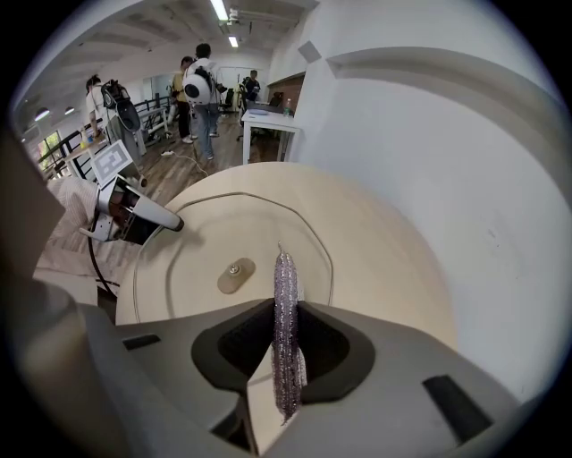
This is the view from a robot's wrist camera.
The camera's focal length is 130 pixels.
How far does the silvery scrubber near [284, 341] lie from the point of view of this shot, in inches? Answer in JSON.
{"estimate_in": 3.3}

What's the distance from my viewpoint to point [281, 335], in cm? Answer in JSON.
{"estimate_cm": 8.6}

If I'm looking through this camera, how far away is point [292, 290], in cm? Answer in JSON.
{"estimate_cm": 10.3}

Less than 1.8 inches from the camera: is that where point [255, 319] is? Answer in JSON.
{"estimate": false}

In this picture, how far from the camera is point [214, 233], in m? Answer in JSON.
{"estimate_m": 0.270}

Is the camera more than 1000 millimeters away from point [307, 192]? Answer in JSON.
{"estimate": false}

